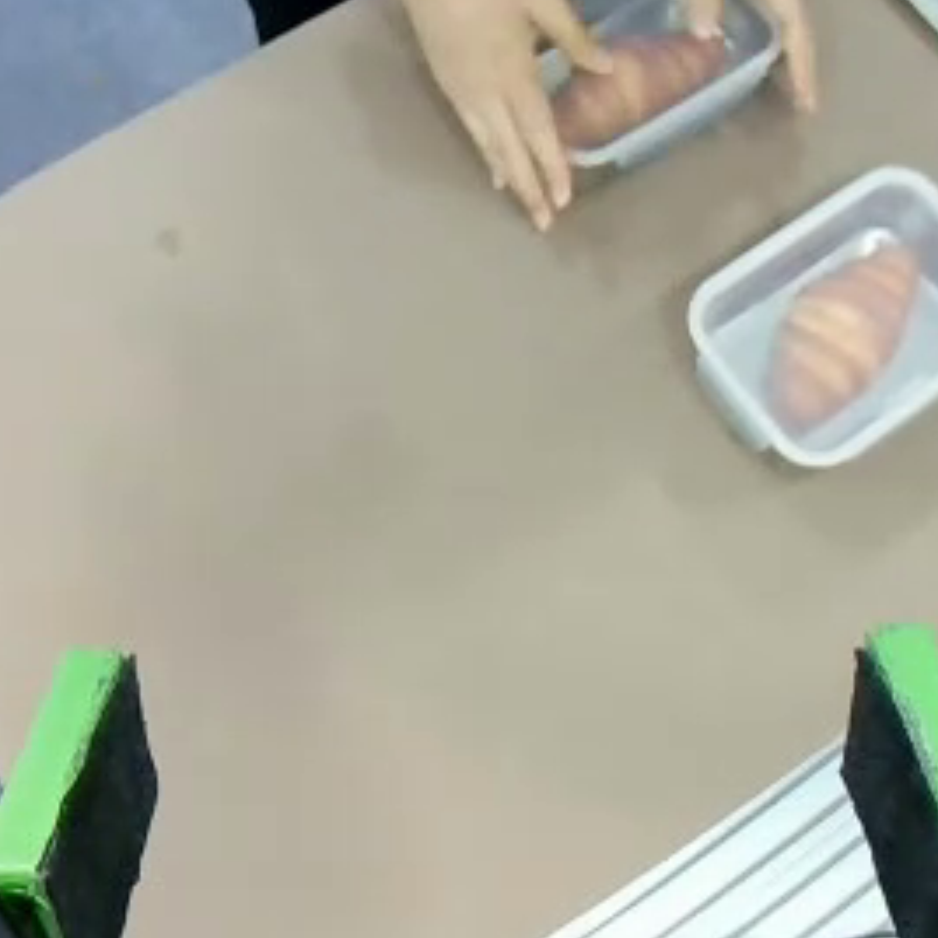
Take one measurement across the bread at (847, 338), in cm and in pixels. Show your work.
True size ≈ 6.9 cm
Edges: (802, 293), (881, 372)
Size in the image = √((881 − 802)² + (372 − 293)²) = 112 px
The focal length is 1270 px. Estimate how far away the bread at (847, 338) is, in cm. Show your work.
Depth = focal length × true size / size in the image = 1270 × 6.9 / 112 = 78.2 cm
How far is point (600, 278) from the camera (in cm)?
80.9
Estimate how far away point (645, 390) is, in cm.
77.9
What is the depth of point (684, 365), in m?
0.786
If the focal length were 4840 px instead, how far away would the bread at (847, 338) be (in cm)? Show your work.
Depth = focal length × true size / size in the image = 4840 × 6.9 / 112 = 298.2 cm
